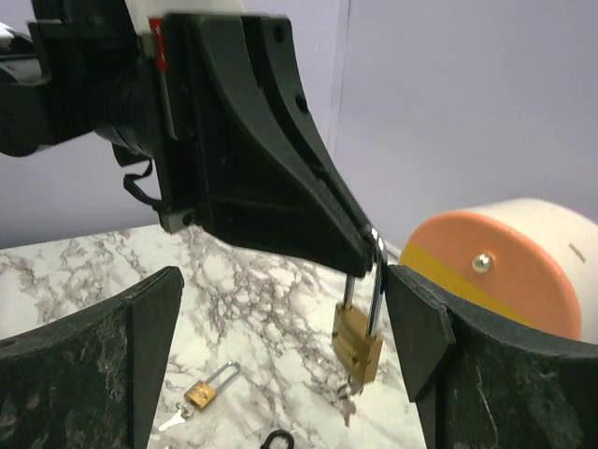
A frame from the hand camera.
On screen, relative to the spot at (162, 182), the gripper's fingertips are lower.
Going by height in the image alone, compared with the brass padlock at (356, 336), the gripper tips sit higher.
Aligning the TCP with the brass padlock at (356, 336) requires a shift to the right.
